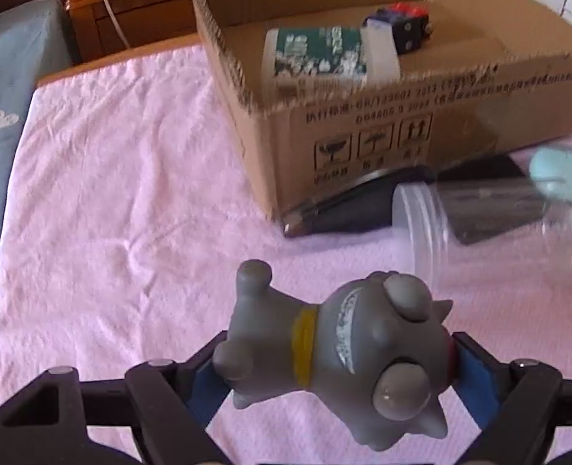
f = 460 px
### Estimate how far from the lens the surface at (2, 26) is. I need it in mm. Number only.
730

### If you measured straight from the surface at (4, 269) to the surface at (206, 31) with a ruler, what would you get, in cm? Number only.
20.4

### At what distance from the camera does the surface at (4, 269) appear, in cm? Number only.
24.5

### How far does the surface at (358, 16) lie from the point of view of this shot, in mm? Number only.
406

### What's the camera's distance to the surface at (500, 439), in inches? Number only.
2.5

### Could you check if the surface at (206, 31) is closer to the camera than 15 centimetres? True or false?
False.

